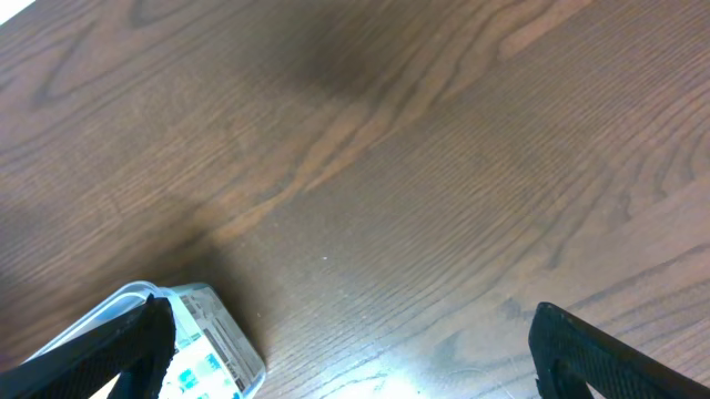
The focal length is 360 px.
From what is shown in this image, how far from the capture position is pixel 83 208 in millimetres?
366

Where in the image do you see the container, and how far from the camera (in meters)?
[211,331], 0.287 meters

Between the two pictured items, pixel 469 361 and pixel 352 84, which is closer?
pixel 469 361

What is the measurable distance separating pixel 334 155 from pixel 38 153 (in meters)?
0.317

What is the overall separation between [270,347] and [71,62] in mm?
365

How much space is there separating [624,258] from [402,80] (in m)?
0.251

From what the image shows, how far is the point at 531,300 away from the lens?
31.2cm

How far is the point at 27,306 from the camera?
36.2cm

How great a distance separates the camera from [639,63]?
1.050 ft

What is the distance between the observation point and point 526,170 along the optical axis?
0.322m

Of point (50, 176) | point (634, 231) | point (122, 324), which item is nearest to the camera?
point (122, 324)

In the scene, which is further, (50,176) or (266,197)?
(50,176)

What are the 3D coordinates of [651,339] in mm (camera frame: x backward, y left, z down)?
(-300, -252, 119)

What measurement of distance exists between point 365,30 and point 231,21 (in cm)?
13.9

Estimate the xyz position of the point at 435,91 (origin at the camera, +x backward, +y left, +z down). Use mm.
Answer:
(-338, -79, -100)

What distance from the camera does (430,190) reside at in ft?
1.083

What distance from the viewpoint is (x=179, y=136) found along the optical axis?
36.2cm

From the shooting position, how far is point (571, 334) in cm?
7.9
